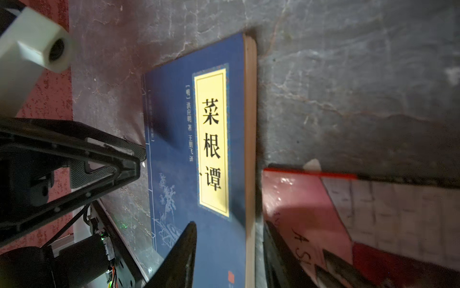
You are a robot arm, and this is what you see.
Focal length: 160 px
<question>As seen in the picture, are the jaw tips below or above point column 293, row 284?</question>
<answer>above</answer>
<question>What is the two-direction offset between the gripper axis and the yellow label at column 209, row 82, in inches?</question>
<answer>left: 0.4 in and up: 2.8 in</answer>
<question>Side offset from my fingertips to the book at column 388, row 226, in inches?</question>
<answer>right: 2.8 in</answer>
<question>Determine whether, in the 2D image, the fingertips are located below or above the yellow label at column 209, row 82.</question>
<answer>below</answer>
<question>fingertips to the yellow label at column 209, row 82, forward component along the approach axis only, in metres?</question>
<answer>about 0.055 m</answer>
